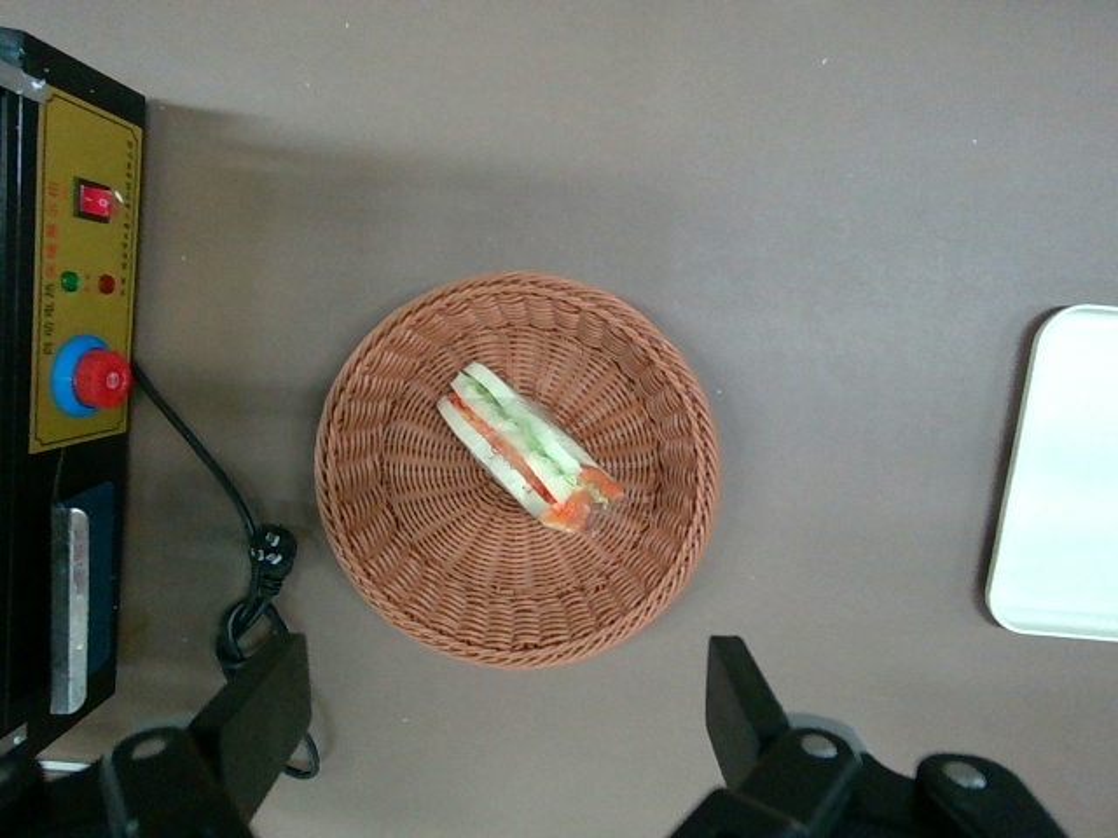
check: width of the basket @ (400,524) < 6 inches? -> No.
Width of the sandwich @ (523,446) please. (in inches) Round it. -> 2 inches.
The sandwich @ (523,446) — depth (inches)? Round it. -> 18 inches.
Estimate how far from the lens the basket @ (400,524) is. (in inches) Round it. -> 21 inches.
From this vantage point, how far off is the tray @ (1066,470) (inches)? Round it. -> 21 inches.
